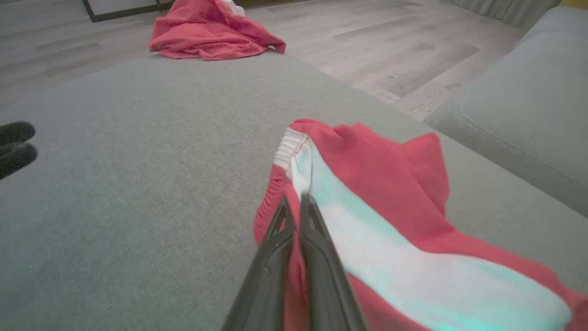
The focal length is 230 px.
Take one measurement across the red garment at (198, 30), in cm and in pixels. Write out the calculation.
Actual size ≈ 21.4 cm
Endpoints: (153, 30), (266, 30)
Size in pixels = 266 − 153 = 113 px
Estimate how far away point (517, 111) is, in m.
0.381
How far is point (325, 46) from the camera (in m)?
1.423
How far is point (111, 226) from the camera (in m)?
0.179
